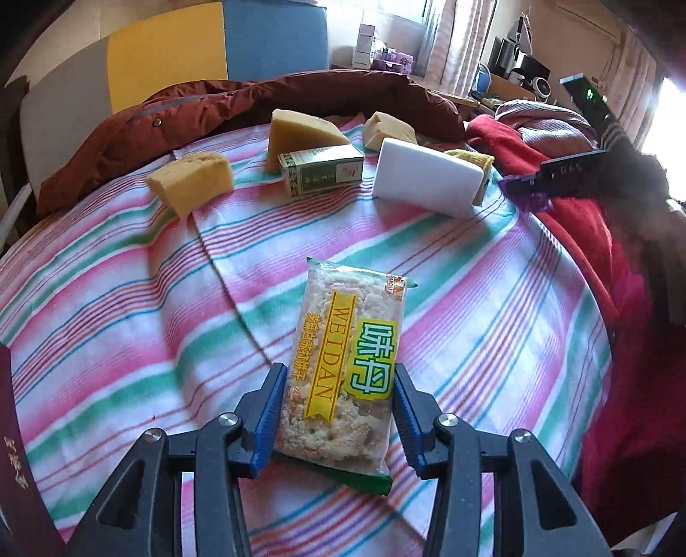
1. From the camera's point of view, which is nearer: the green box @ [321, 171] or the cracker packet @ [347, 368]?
The cracker packet.
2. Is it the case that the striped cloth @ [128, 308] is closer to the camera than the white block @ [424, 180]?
Yes.
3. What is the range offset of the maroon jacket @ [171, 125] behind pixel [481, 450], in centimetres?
Approximately 16.3cm.
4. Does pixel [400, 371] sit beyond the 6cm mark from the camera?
Yes.
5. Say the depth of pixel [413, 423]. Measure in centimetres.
Approximately 7.6cm.
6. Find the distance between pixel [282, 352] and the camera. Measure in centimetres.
Approximately 13.4cm.
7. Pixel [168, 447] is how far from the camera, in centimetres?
Approximately 6.1cm.
